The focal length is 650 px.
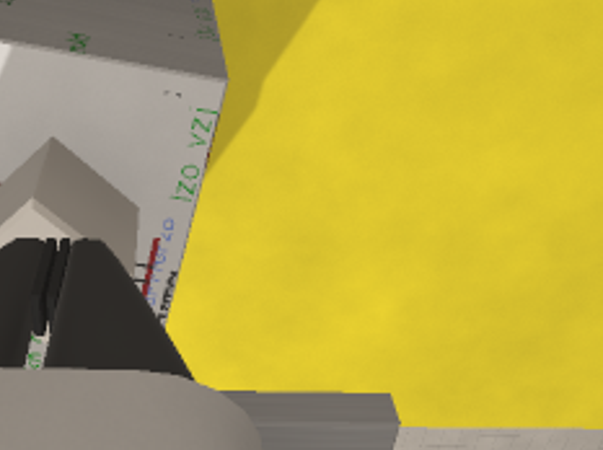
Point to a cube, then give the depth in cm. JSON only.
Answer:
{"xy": [50, 210], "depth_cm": 14.3}

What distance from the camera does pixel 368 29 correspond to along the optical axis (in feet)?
0.814

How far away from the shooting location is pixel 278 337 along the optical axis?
0.335 meters

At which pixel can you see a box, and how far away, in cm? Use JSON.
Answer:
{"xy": [65, 84], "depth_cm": 15.7}

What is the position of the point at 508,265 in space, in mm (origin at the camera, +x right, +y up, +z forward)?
(92, -17, 330)

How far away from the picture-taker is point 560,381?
1.259 feet

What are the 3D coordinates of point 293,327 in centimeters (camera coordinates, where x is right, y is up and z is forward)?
(-0.6, -4.9, 33.2)

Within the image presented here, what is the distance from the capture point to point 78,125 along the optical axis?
164mm

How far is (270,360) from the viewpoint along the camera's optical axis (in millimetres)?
344

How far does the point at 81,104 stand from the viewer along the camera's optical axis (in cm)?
16.1

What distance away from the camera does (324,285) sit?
32.0 cm

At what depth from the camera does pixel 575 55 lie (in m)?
0.271
